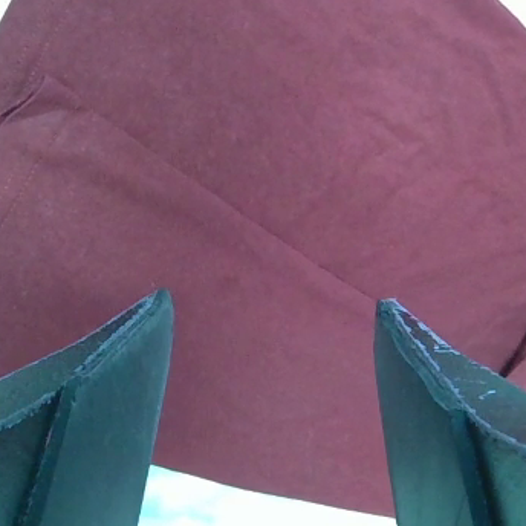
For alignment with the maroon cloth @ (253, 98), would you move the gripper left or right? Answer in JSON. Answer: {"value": "left"}
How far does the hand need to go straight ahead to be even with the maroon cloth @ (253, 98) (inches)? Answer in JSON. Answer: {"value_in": 6.7}
